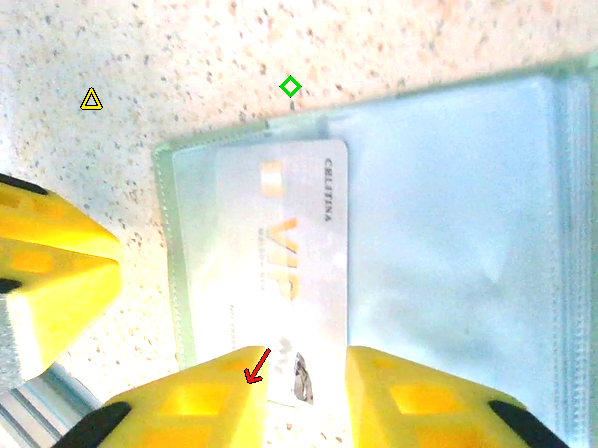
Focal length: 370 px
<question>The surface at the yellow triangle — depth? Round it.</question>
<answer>About 17 centimeters</answer>
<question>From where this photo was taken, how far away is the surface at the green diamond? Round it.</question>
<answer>About 12 centimeters</answer>
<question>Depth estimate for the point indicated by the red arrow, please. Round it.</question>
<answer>About 7 centimeters</answer>
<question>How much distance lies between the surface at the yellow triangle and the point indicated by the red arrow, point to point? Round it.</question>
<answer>About 16 centimeters</answer>
